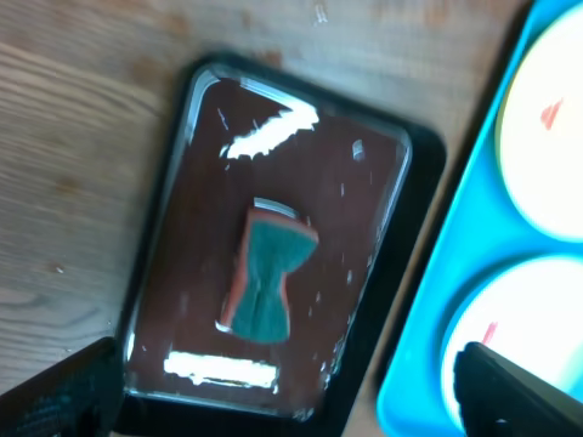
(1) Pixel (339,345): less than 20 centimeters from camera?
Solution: nope
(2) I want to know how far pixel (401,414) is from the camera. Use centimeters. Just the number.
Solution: 37.1
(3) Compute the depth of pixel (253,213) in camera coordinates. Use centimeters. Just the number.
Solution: 29.3
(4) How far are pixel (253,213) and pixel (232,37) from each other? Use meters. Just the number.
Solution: 0.124
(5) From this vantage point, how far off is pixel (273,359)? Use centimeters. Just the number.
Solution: 33.0
